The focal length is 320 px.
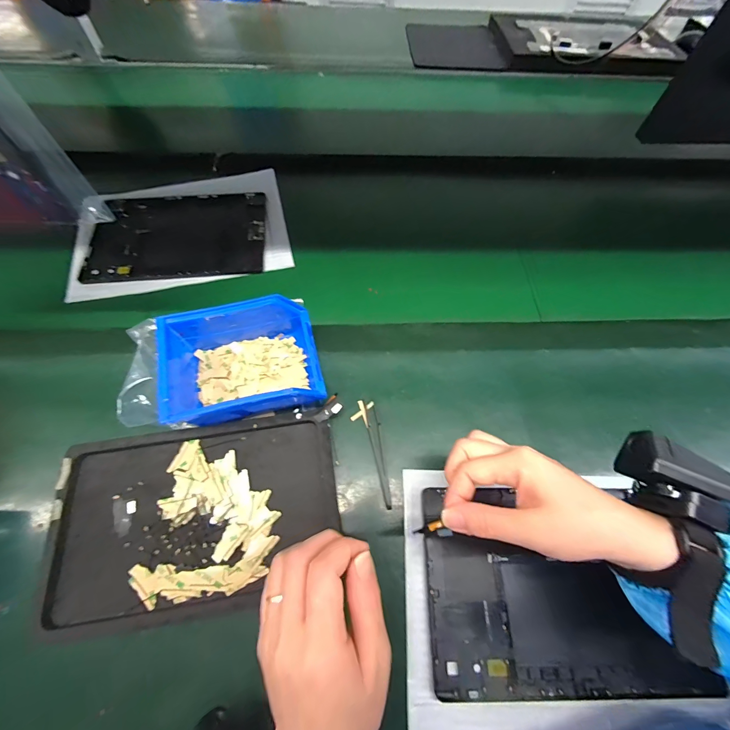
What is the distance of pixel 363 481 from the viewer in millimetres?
323

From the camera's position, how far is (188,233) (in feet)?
1.53

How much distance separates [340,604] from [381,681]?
4.8cm

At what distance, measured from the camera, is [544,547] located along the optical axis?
0.19 meters

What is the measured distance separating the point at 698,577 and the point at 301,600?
0.23 meters

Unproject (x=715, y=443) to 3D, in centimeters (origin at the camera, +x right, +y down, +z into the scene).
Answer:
(38.4, 8.6, 35.3)

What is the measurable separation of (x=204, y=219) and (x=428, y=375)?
401 mm

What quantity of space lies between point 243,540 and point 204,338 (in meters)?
0.21

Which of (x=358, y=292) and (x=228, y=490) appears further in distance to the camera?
(x=358, y=292)

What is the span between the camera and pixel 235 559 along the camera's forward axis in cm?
28.1

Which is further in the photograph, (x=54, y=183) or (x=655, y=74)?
(x=655, y=74)

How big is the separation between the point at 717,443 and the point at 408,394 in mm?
342

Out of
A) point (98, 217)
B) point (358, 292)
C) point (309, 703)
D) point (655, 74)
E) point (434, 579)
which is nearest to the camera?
point (309, 703)

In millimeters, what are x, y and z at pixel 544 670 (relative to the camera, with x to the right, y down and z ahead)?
(146, 248, 262)

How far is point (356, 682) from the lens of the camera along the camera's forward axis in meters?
0.17

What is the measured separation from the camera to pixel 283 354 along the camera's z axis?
0.36m

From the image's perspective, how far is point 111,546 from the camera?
0.28m

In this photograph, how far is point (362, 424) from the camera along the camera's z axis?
34.7 cm

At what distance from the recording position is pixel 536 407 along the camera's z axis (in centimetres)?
36.3

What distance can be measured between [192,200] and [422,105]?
61.4cm

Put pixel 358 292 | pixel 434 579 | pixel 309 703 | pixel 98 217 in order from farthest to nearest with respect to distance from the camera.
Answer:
pixel 358 292
pixel 434 579
pixel 98 217
pixel 309 703

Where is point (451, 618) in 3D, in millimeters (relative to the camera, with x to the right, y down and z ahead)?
(74, 217, 276)
